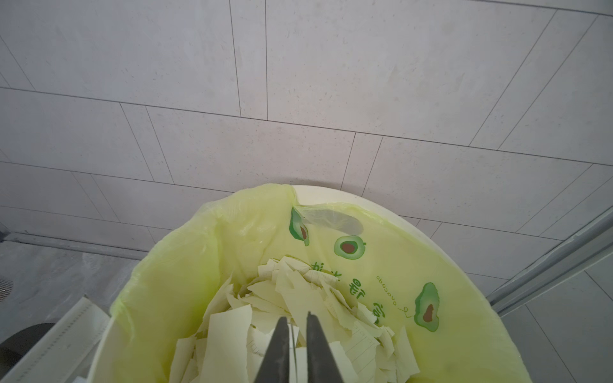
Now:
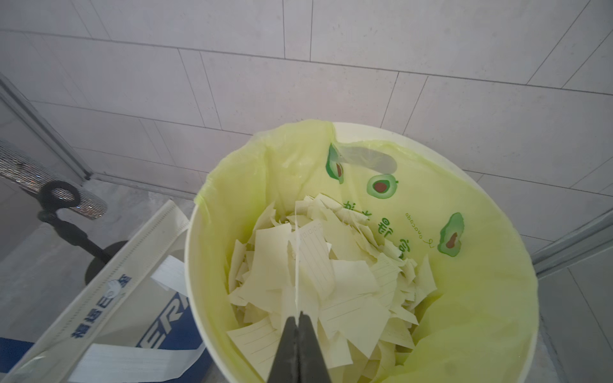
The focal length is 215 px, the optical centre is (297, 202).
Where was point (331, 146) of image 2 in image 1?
[293, 209]
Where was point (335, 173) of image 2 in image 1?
[299, 234]
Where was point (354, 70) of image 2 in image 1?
[313, 129]
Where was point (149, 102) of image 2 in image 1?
[84, 156]
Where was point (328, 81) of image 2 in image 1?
[287, 139]
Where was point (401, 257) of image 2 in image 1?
[377, 323]
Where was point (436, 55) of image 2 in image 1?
[389, 118]
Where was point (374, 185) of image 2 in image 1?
[342, 245]
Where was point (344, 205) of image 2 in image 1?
[312, 266]
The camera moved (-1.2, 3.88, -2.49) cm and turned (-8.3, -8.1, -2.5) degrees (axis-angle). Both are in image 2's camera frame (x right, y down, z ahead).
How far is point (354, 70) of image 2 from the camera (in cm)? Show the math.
Match in image 1: (313, 129)
Lens distortion: small, but non-square pixels can throw off triangulation
Estimated depth ≈ 30.0 cm
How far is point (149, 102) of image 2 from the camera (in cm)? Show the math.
Match in image 1: (84, 156)
Lens distortion: small, but non-square pixels can throw off triangulation
Estimated depth ≈ 40.7 cm
